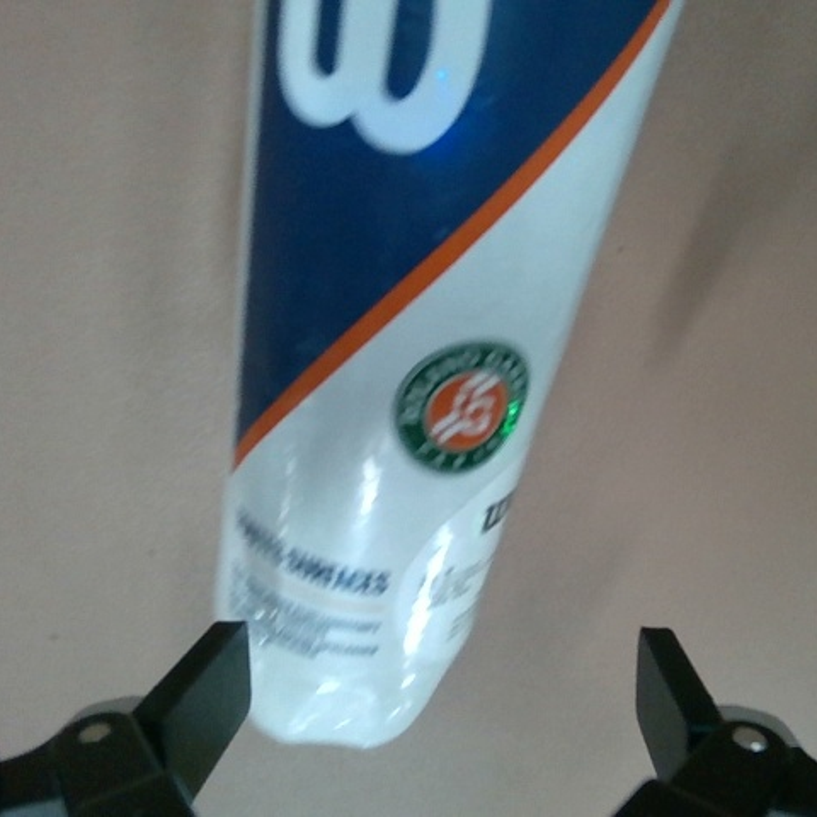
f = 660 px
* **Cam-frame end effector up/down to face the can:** up
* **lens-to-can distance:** 9.8 centimeters
